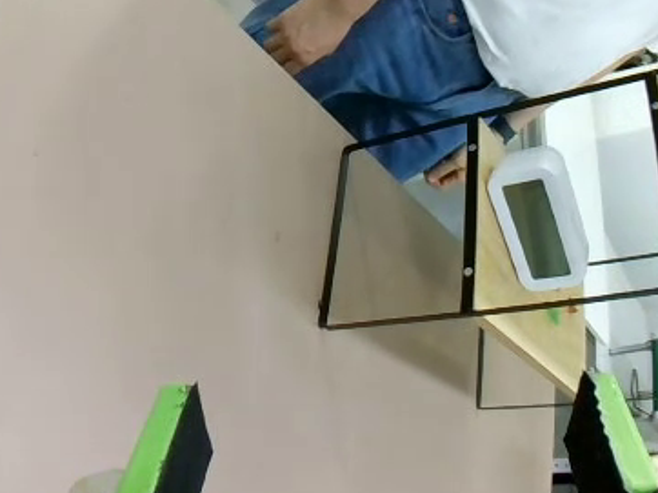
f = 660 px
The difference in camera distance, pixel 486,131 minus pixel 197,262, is 108 millimeters.
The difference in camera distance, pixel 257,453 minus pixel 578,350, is -287 millimeters.
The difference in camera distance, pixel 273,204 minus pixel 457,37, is -220 millimeters.
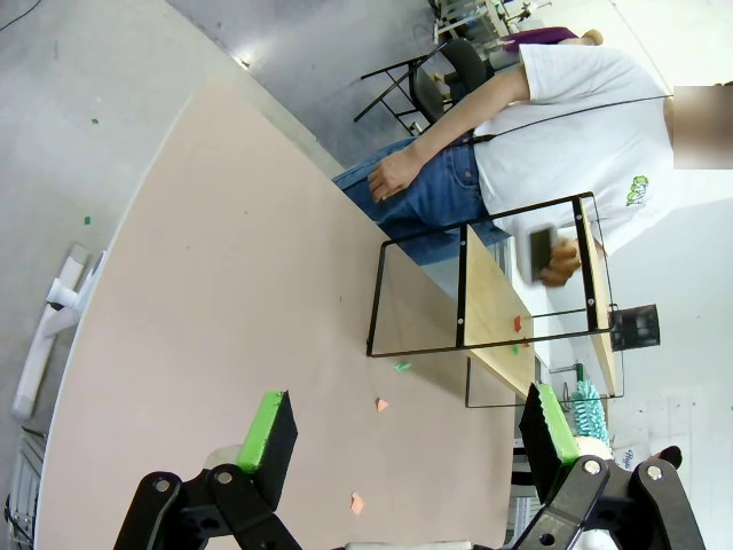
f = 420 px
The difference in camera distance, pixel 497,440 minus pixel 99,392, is 750 millimeters.
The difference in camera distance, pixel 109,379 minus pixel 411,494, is -357 millimeters.
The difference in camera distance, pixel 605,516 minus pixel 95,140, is -1025 millimeters.
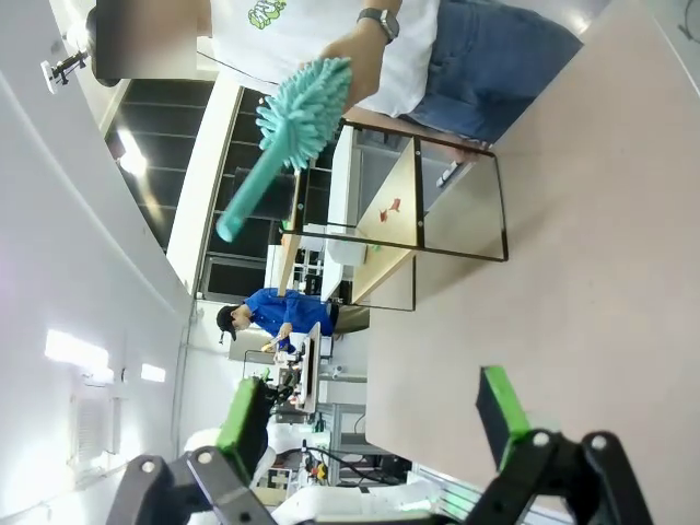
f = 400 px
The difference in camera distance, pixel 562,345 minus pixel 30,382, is -1272 millimeters.
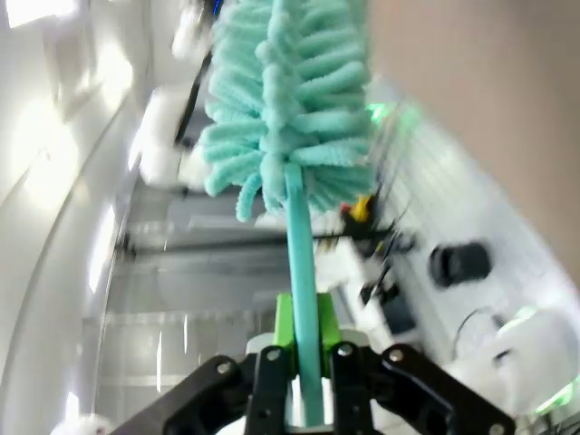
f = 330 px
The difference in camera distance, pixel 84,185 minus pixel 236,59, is 2539 millimeters.
